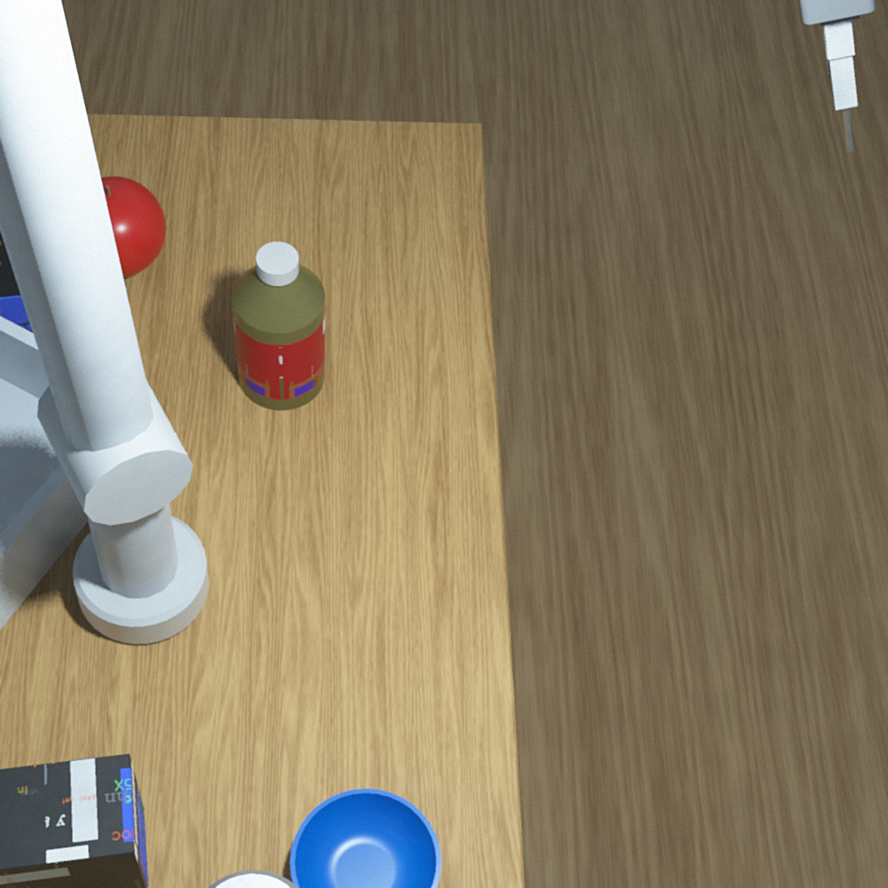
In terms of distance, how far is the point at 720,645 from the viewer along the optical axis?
5.968ft

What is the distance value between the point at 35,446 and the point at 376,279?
1.006 feet

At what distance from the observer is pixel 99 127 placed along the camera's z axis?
138.3 centimetres

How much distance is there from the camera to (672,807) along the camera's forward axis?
5.610 feet

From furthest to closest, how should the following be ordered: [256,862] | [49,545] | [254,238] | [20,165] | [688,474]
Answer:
[688,474]
[254,238]
[49,545]
[256,862]
[20,165]

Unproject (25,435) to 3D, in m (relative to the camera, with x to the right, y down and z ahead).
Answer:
(-0.316, -0.006, 1.204)

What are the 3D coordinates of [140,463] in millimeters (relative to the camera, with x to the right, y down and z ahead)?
(-179, 11, 945)

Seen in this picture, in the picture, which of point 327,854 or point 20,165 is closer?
point 20,165

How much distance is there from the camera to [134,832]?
3.130ft

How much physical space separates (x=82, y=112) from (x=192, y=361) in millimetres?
526

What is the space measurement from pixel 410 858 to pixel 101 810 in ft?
0.686

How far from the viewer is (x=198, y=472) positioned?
1.200 meters

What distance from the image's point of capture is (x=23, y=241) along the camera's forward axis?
0.781m

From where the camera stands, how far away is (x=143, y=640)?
1112 millimetres

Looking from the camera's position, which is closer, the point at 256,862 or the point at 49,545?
the point at 256,862

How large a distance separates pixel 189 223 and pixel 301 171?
0.360 ft

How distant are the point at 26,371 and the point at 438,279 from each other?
1.115 ft

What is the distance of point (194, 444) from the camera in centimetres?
121.3

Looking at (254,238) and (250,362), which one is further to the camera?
(254,238)

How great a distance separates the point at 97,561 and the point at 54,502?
0.167 ft

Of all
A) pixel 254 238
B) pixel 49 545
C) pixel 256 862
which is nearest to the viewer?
pixel 256 862

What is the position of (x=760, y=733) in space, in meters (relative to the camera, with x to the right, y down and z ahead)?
(0.349, 0.319, 1.763)

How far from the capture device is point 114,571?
107.2 cm
